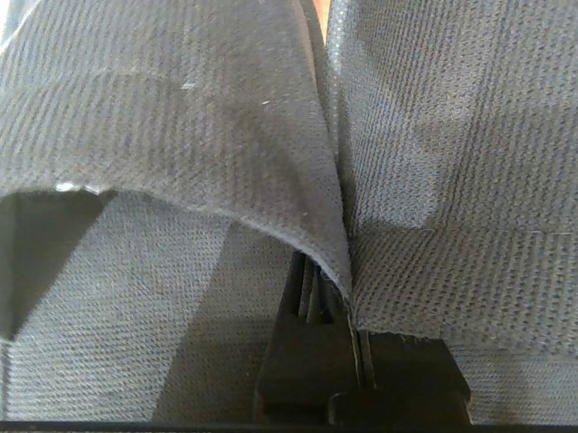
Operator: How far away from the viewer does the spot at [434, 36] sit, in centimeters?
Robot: 11.2 centimeters
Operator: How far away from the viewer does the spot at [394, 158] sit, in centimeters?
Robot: 10.9 centimeters
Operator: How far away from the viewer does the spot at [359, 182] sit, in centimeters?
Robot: 11.3 centimeters
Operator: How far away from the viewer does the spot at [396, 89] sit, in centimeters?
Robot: 11.4 centimeters
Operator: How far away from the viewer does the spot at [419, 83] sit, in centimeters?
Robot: 11.1 centimeters
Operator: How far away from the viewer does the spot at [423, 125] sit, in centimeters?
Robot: 10.9 centimeters
